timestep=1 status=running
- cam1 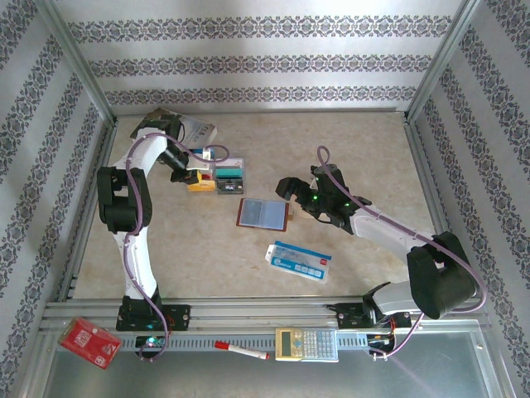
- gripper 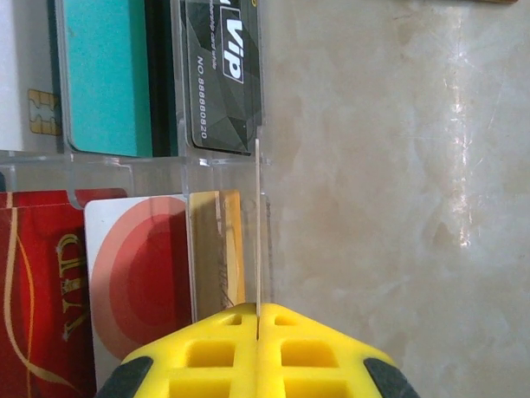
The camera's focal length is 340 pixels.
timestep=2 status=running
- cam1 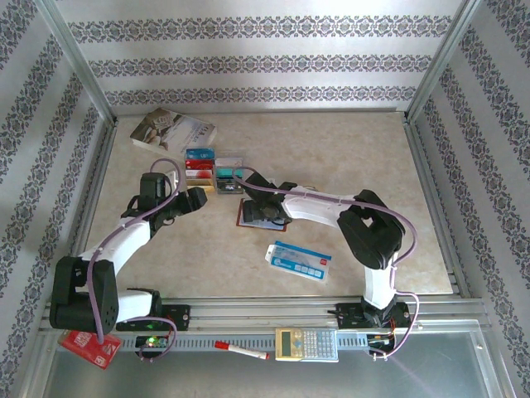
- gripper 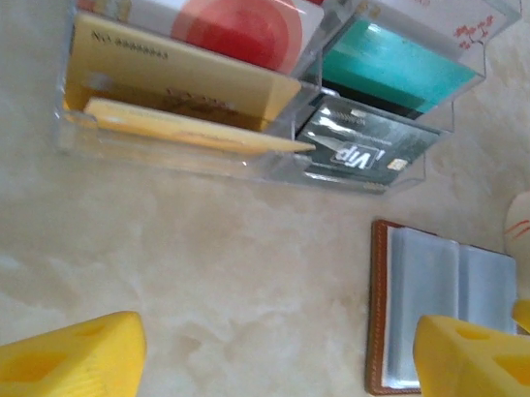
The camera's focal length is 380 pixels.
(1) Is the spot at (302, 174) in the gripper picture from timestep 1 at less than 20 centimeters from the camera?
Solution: Yes.
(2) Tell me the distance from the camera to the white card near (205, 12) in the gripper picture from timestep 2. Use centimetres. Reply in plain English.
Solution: Looking through the camera, the white card near (205, 12) in the gripper picture from timestep 2 is about 13.8 centimeters away.
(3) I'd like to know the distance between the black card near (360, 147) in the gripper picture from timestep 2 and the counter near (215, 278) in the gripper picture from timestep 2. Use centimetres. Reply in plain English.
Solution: From the black card near (360, 147) in the gripper picture from timestep 2 to the counter near (215, 278) in the gripper picture from timestep 2 it is 10.1 centimeters.
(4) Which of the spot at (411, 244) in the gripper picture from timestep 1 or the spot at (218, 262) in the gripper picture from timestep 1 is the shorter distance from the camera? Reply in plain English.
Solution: Between the spot at (411, 244) in the gripper picture from timestep 1 and the spot at (218, 262) in the gripper picture from timestep 1, the one closer to the camera is the spot at (218, 262) in the gripper picture from timestep 1.
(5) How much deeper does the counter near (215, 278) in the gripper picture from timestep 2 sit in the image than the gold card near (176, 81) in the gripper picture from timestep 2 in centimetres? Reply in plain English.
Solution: Relative to the camera, the counter near (215, 278) in the gripper picture from timestep 2 is deeper than the gold card near (176, 81) in the gripper picture from timestep 2 by 3.6 centimeters.
